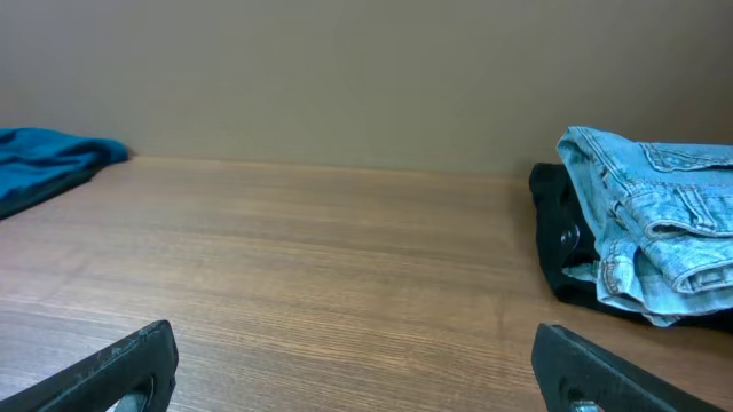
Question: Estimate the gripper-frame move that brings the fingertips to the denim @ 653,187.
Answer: right: 24.7 centimeters, down: 4.6 centimeters, forward: 22.3 centimeters

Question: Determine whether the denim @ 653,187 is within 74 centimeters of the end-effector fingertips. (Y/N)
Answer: Y

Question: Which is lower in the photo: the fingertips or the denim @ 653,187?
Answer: the fingertips

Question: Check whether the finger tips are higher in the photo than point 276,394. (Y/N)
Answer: Y

